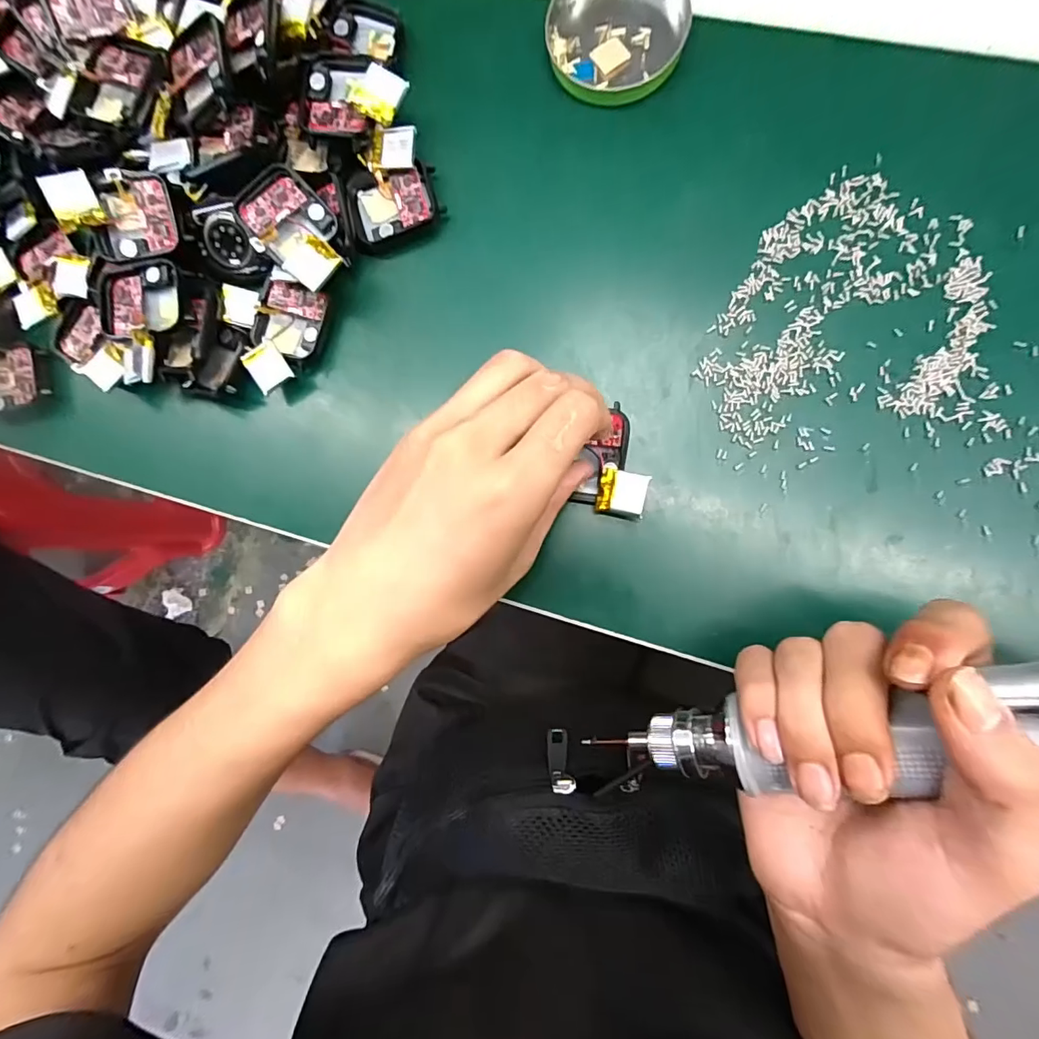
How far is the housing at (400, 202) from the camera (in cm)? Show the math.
Edge pixels: (348, 219), (437, 197)
Real size ≈ 4.6 cm
Size in the image = sqrt((437 - 348)^2 + (219 - 197)^2) = 92 px
Focal length ≈ 490 px
Depth = focal length * real size / size in the image = 490 * 4.6 / 92 = 24.5 cm
